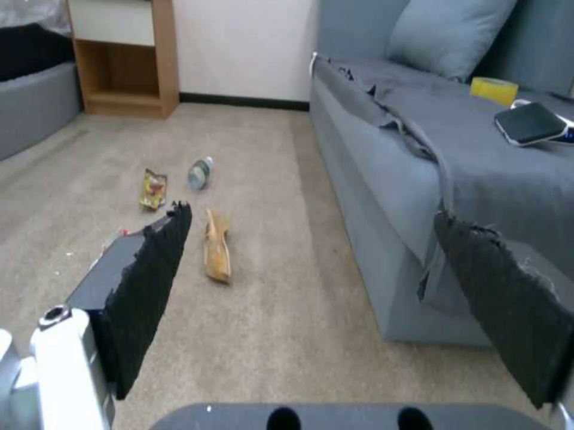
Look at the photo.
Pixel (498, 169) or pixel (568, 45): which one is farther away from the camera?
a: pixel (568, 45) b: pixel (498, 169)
a
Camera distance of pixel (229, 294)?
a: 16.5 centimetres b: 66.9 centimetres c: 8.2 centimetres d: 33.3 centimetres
b
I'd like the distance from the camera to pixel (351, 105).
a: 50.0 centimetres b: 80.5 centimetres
b
